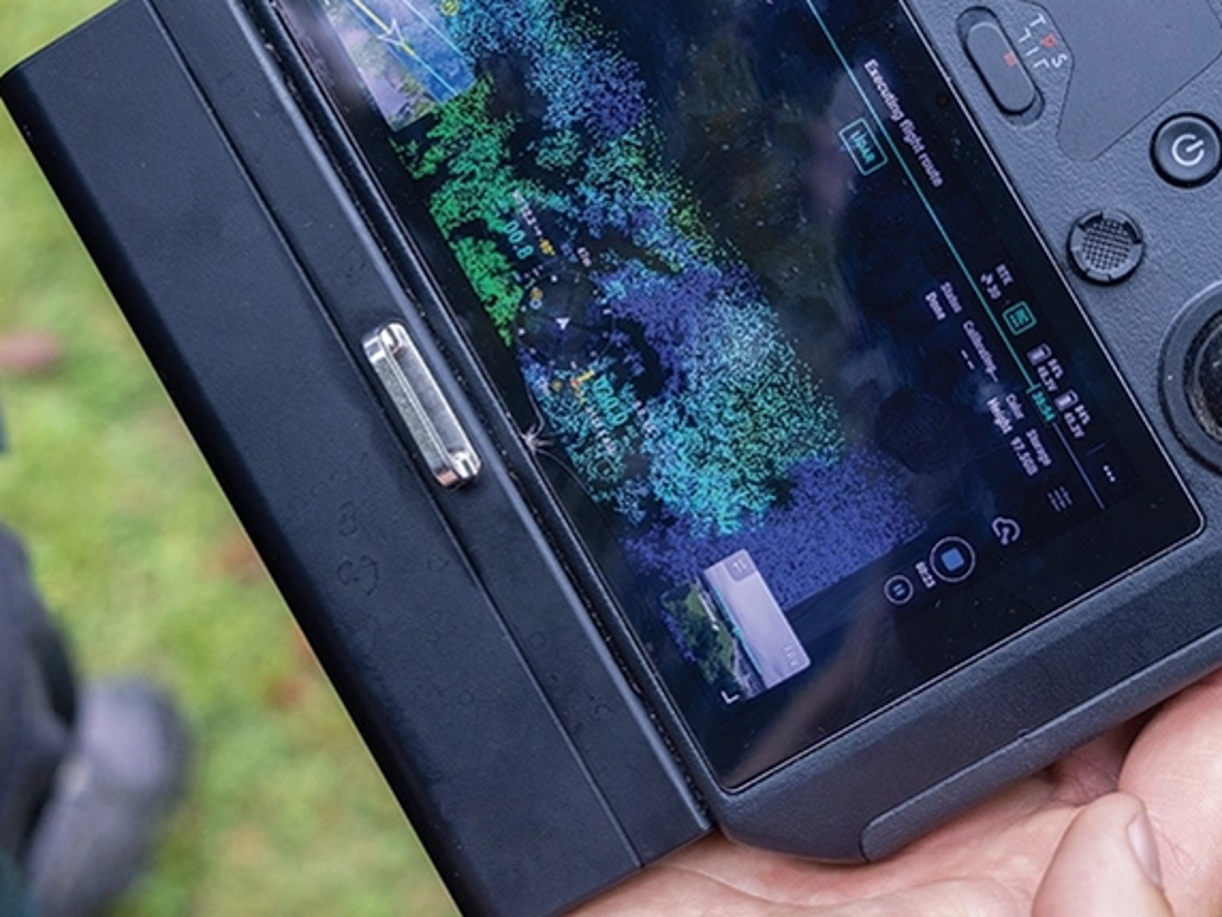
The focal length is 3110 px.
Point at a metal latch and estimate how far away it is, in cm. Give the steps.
Location: (421, 409)
Opposite edges: (379, 330), (462, 482)
Span in the image = sqrt((462 - 379)^2 + (482 - 330)^2) = 173 px
Real span ≈ 2.5 cm
Depth = focal length * real span / span in the image = 3110 * 2.5 / 173 = 44.9 cm
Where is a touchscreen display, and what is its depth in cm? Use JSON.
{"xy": [725, 240], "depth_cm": 45.3}
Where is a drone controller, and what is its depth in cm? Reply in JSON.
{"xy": [742, 227], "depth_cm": 45.2}
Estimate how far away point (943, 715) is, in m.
0.45
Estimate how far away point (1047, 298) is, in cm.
45.0
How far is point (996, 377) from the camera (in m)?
0.45
